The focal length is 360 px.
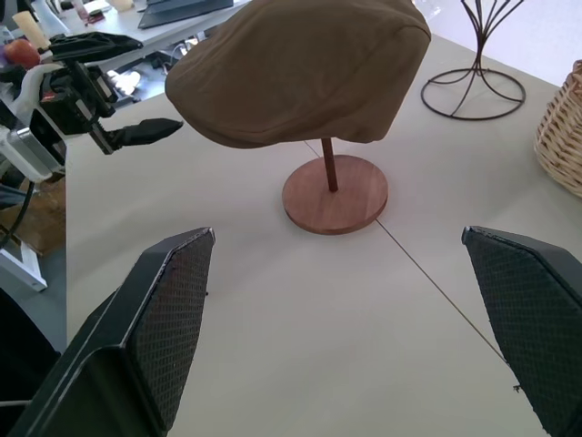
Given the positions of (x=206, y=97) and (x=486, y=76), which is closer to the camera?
(x=206, y=97)

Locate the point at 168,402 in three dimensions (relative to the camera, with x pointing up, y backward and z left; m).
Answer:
(-0.036, -0.069, 0.023)

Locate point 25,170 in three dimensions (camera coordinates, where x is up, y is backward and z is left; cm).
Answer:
(3.9, -29.0, 21.4)

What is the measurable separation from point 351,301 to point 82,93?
1.100 feet

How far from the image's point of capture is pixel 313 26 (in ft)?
0.926

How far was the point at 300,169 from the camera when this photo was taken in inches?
20.51

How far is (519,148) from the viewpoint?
0.495 meters

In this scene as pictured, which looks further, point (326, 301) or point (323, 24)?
point (326, 301)

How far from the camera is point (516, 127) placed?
0.526 meters

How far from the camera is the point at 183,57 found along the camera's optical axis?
0.334m

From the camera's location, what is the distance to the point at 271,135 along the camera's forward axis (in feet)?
0.992

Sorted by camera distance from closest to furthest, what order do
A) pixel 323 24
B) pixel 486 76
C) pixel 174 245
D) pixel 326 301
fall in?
pixel 174 245
pixel 323 24
pixel 326 301
pixel 486 76

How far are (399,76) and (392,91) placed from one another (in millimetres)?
13

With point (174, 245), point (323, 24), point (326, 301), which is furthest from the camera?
point (326, 301)

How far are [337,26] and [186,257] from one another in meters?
0.263

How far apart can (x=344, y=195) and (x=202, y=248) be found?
1.316 feet

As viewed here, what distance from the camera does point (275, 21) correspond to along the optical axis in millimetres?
291

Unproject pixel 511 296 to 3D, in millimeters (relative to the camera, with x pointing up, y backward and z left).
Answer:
(-18, -81, -51)

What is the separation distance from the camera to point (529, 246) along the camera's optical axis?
0.075 m

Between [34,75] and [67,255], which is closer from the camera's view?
[34,75]

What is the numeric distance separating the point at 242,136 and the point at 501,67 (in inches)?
22.39

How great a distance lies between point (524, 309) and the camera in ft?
0.250

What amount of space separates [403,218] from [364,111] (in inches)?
7.50
